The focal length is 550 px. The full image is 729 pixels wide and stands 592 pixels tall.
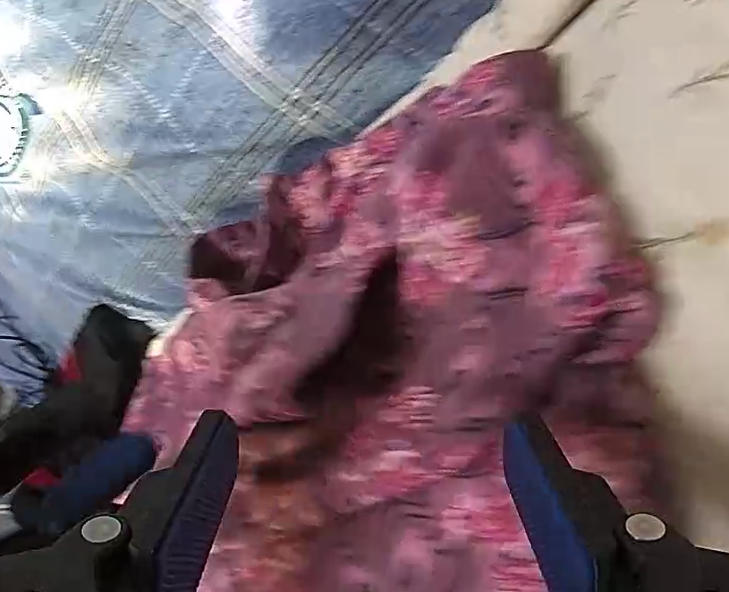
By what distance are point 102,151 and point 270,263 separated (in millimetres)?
195

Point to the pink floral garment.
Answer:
(405,342)

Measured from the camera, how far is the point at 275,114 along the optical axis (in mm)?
347

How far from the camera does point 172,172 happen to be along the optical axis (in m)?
0.40

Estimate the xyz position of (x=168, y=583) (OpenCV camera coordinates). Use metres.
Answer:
(-0.029, 0.043, 0.071)

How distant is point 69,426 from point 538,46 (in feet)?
0.98

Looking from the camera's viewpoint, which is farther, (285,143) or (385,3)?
(285,143)

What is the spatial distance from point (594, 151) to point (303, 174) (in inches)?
8.07

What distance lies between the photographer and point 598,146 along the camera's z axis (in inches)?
6.89

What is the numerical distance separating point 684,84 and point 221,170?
1.050ft

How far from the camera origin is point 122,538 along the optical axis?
72 mm

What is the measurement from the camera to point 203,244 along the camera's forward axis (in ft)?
1.33

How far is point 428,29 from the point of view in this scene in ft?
0.93

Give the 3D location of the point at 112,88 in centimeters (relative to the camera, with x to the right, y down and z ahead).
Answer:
(-18.8, -15.3, 35.8)

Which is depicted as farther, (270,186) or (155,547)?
(270,186)

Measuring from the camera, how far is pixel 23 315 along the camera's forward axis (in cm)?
60.0

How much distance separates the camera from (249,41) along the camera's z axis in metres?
0.31

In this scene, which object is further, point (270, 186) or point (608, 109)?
point (270, 186)
